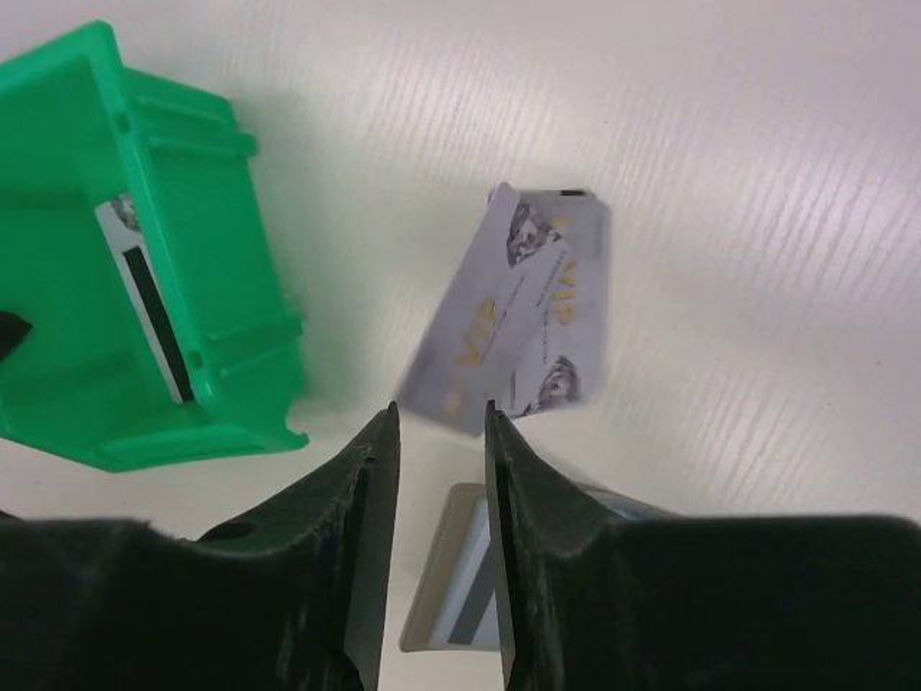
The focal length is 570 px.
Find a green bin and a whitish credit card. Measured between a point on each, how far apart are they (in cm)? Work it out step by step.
Green bin: pixel (97, 133), depth: about 26.3 cm
Whitish credit card: pixel (561, 366), depth: about 25.0 cm
Difference across the image: about 24.2 cm
Depth difference = 26.3 - 25.0 = 1.3 cm
Distance = sqrt(difference across the image^2 + depth difference^2) = sqrt(24.2^2 + 1.3^2) = 24.2 cm
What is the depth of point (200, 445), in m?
0.264
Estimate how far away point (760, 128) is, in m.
0.222
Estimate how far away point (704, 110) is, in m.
0.225
